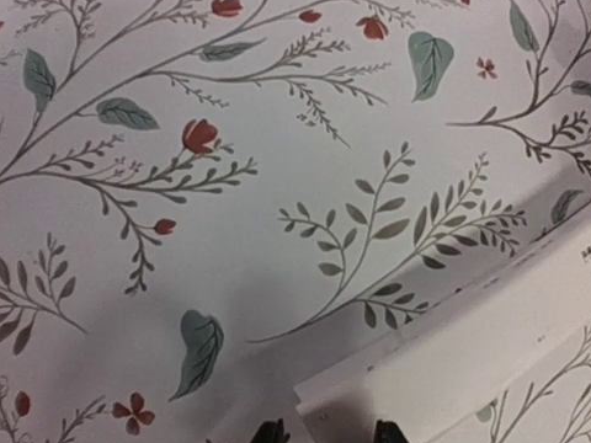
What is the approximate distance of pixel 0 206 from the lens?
0.12 metres

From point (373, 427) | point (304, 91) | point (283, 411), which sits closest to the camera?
point (373, 427)

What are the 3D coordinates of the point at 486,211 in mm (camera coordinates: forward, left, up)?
(138, -68, 4)

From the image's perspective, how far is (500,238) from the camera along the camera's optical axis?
13.7 cm

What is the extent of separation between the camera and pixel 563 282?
0.360 feet

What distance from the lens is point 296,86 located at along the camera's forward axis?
137mm

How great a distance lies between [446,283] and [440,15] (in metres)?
0.11

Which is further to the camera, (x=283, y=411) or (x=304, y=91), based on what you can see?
(x=304, y=91)

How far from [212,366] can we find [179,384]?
12mm

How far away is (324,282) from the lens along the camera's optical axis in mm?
126

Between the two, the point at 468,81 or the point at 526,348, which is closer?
the point at 526,348

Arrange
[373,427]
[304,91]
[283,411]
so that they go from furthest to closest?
[304,91] > [283,411] > [373,427]

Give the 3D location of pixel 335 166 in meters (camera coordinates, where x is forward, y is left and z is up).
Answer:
(0.134, -0.013, 0.018)

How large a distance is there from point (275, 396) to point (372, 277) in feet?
0.16

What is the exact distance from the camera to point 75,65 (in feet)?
0.42

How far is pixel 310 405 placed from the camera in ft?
0.31

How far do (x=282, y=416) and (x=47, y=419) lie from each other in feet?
0.25

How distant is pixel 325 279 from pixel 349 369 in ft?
0.10

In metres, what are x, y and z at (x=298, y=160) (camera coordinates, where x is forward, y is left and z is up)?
(0.132, -0.001, 0.019)

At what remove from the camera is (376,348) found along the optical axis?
11.2 cm

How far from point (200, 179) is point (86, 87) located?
0.176 feet

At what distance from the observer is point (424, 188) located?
0.448 feet

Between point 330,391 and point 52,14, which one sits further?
point 52,14
